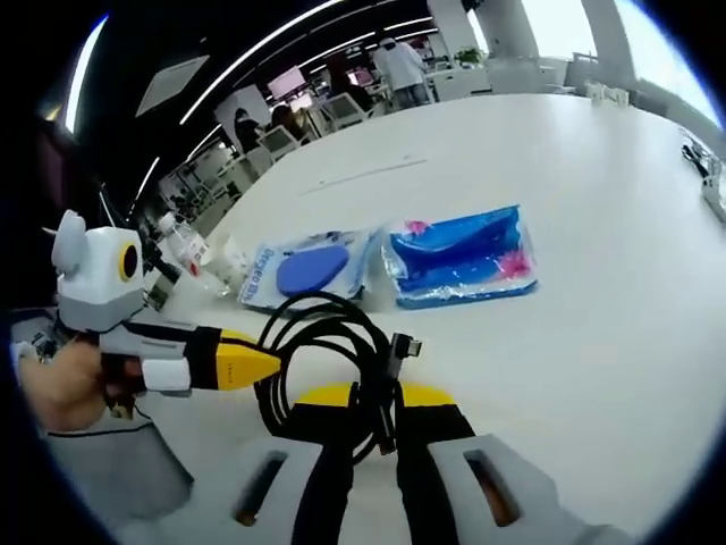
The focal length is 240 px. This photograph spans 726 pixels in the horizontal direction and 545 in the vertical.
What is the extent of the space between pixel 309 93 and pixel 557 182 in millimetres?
3657

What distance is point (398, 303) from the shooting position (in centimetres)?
22.1

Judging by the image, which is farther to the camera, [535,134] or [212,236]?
[212,236]

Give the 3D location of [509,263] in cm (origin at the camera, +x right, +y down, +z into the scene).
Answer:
(12.3, -1.2, 19.1)

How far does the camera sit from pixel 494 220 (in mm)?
189

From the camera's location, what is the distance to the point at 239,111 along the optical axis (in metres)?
2.53

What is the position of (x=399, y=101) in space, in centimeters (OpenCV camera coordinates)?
(29.3, -196.9, 215.2)

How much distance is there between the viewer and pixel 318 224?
0.38 m

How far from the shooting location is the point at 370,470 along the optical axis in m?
0.13

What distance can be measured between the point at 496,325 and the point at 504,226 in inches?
3.42

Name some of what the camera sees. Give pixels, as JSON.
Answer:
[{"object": "cable", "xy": [329, 358]}]

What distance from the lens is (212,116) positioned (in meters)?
3.69

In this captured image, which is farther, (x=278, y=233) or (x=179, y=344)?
(x=278, y=233)

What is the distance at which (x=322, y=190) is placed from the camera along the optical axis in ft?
1.57

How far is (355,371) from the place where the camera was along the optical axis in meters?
0.19

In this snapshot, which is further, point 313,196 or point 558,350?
point 313,196

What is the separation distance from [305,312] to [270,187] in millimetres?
625

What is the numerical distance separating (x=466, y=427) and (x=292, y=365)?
196 mm
